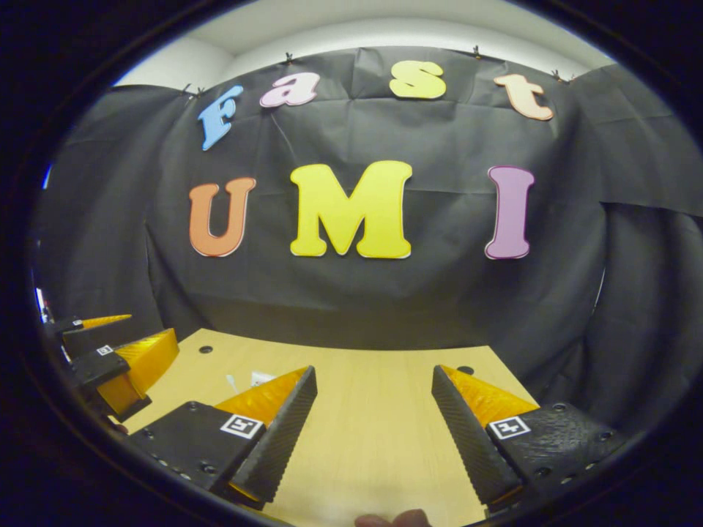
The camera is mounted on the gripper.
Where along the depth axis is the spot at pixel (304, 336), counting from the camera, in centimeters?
Roughly 71.7cm.
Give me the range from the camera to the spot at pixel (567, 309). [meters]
Roughly 0.514m.
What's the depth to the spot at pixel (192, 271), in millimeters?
Roughly 725mm.
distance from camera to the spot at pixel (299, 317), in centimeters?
Roughly 70.3cm.
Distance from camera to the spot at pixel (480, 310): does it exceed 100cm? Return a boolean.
False
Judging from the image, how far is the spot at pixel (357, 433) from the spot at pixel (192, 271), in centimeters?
Roughly 78.7cm.
